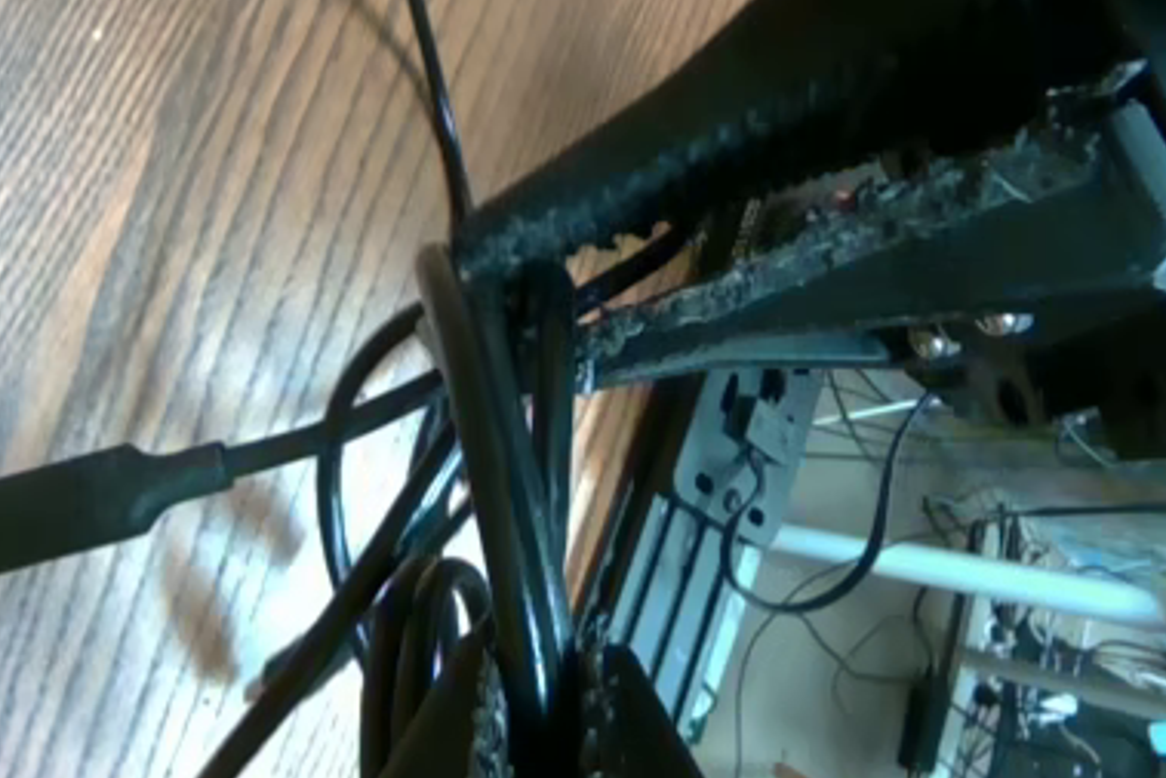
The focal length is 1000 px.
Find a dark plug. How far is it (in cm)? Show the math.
Location: (72, 505)
Edge pixels: (78, 456), (103, 545)
Span in the image = √((103 - 78)² + (545 - 456)²) = 92 px
Real span ≈ 2.2 cm
Distance from the camera = focal length · real span / span in the image = 1000 · 2.2 / 92 = 23.9 cm
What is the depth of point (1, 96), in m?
0.234
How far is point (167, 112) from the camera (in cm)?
26.0
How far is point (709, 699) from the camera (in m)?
0.397
